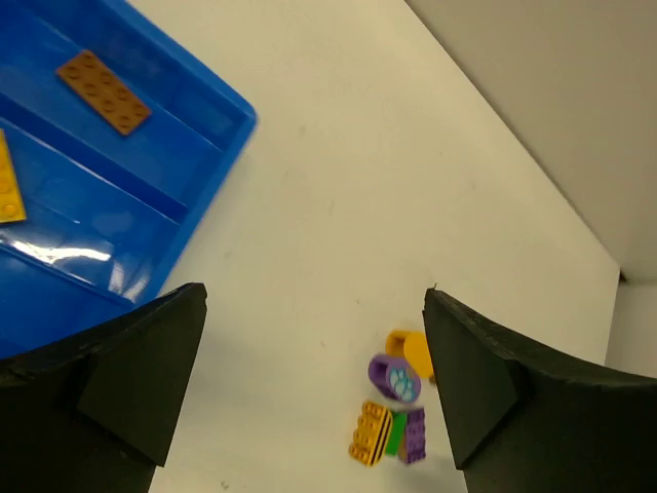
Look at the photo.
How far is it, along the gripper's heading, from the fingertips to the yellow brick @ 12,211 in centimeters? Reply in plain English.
Roughly 10.8 cm ahead of the tips.

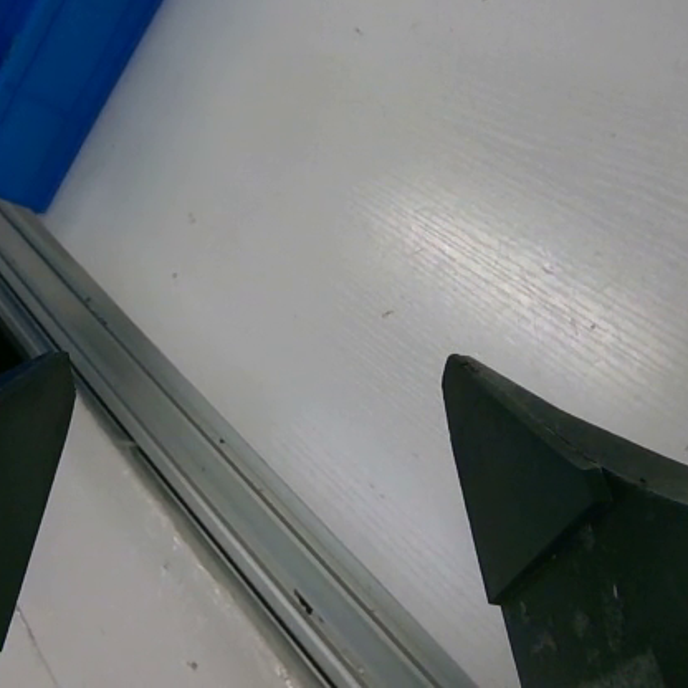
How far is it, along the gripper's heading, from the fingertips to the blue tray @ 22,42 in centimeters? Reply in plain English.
Roughly 34.4 cm ahead of the tips.

